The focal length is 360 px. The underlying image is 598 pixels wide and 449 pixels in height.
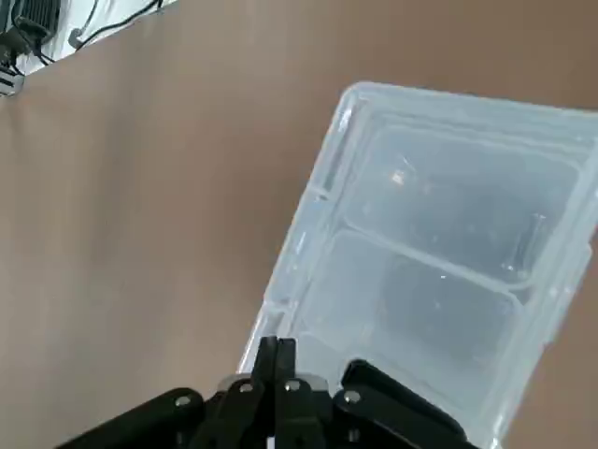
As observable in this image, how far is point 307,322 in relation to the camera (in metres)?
0.266

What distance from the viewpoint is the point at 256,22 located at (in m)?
0.385

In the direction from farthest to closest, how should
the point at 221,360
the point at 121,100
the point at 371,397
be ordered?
the point at 121,100 > the point at 221,360 > the point at 371,397

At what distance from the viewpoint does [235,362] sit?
1.067 feet

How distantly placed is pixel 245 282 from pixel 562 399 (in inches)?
9.52

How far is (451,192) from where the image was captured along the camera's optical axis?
0.230m

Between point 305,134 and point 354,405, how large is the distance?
0.262m

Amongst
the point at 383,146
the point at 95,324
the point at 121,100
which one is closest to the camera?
the point at 383,146

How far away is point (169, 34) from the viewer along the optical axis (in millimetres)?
477

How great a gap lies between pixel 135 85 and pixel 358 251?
425 millimetres

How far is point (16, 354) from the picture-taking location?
22.33 inches

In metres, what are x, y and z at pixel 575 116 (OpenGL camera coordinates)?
(0.146, 0.058, -0.191)

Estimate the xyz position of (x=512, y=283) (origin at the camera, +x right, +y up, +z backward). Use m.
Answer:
(0.119, -0.032, -0.201)

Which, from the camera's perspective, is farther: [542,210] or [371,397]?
[542,210]

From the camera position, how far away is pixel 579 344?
0.641ft

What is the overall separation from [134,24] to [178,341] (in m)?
0.466

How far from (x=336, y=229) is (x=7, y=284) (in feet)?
2.174

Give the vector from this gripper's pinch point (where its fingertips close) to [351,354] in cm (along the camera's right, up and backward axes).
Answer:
(4.4, -3.3, -9.2)

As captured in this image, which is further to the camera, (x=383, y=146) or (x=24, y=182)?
(x=24, y=182)

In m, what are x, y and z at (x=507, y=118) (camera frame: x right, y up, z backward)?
(0.121, 0.063, -0.208)

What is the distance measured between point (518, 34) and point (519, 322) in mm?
188

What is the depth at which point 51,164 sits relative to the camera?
61.3cm

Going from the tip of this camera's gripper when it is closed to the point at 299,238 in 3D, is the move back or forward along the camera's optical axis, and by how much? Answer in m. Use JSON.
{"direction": "forward", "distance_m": 0.070}

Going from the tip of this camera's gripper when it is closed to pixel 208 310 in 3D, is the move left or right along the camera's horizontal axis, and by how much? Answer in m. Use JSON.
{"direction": "left", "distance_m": 0.081}

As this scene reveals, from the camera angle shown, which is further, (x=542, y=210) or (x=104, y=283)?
(x=104, y=283)

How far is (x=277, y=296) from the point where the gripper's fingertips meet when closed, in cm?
6.2

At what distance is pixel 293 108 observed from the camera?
1.103ft
